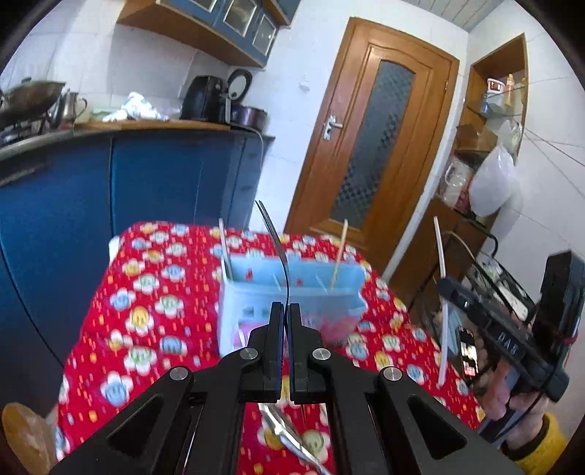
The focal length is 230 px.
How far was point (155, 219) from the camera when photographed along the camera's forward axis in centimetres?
74.1

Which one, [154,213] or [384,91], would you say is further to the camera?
[384,91]

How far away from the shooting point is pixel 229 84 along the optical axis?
1156 mm

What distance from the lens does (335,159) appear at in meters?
1.440

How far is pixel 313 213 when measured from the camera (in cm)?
163.8

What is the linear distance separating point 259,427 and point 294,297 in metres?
0.145

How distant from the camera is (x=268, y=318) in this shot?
228 millimetres

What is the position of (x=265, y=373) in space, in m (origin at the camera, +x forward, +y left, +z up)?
(0.068, 0.007, -0.042)

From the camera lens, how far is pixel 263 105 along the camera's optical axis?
1.405m

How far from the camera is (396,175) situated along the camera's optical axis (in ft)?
4.533

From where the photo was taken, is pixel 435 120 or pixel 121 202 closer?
pixel 121 202

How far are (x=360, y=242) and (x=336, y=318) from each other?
147.4 cm

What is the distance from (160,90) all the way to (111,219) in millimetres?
902

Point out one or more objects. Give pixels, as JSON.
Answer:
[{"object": "light blue divided holder", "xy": [293, 292]}, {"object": "metal handle", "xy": [225, 247]}, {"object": "wooden stick", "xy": [339, 251]}]

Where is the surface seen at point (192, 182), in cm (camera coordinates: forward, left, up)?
(88.4, 40.8, 29.0)

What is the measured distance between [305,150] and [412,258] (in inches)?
41.43

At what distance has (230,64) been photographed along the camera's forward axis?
1.235 meters
